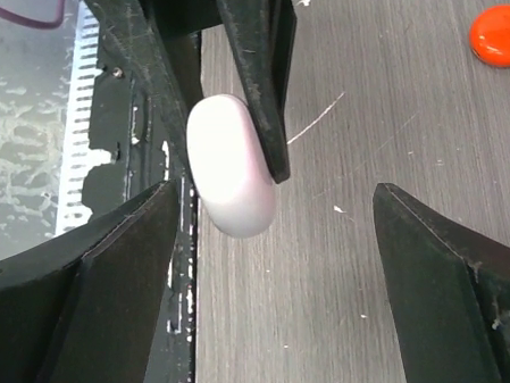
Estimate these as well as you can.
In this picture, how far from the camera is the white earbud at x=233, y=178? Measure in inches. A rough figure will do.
About 5 in
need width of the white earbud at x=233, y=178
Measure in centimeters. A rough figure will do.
About 2 cm
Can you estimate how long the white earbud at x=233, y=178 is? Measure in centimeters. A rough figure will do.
About 5 cm
